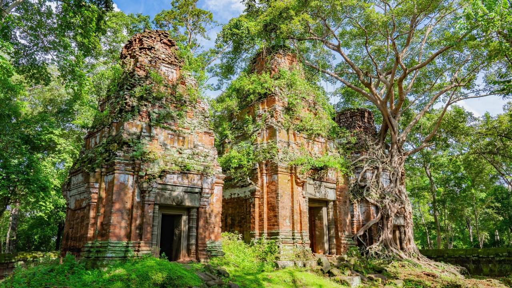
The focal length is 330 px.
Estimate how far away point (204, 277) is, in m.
7.602
